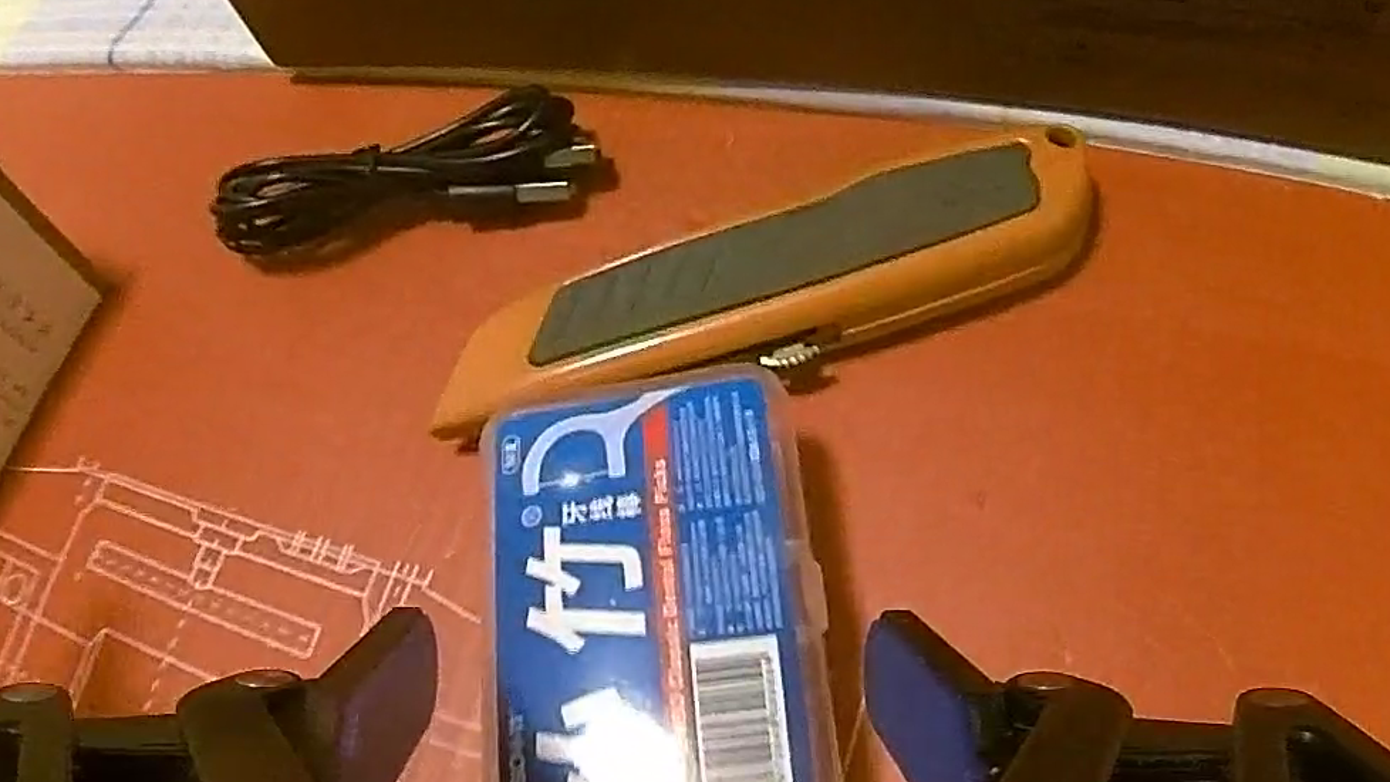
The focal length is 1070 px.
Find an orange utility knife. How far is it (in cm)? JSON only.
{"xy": [950, 231], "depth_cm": 20.1}
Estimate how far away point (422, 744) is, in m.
0.191
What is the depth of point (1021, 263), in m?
0.201
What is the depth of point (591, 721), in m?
0.156
